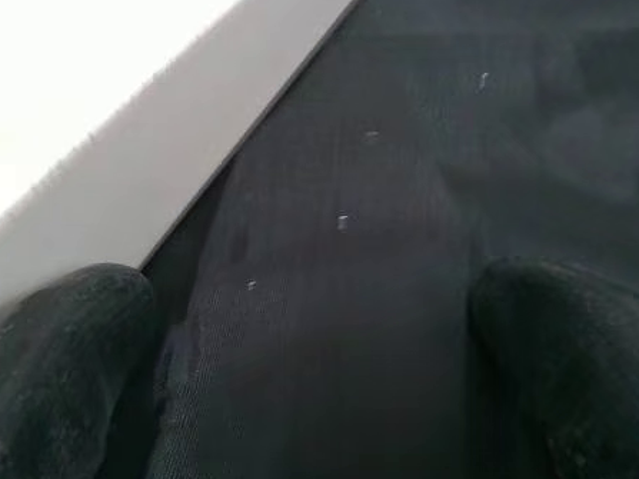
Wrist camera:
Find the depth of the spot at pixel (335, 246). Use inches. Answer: 4.4 in.
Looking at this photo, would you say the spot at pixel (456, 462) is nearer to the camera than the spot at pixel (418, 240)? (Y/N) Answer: Y.
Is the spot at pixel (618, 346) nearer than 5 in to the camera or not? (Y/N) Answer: Y.
